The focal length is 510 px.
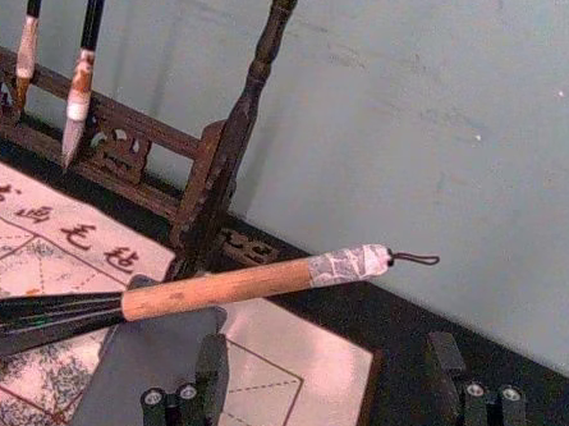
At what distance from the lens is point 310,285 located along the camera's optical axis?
214 mm

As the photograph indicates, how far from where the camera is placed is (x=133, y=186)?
33.5 cm

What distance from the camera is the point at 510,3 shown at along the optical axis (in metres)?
0.334

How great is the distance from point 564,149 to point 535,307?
0.140 m

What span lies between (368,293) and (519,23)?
0.240 metres

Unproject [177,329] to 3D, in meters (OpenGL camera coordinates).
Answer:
(-0.050, -0.054, -0.240)

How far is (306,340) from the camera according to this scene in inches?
13.84

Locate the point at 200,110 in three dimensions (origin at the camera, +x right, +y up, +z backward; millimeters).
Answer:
(-74, 90, -443)

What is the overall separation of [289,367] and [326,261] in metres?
0.140

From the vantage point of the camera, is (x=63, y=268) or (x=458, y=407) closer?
(x=458, y=407)

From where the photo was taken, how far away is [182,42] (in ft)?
1.389

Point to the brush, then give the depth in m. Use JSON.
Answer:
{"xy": [220, 287], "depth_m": 0.215}

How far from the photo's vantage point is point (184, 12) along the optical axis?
1.350 ft

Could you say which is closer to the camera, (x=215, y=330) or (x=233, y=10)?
(x=215, y=330)

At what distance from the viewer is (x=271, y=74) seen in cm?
40.9

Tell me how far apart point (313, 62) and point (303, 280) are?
0.769 ft

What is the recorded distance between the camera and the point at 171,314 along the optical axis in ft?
0.801
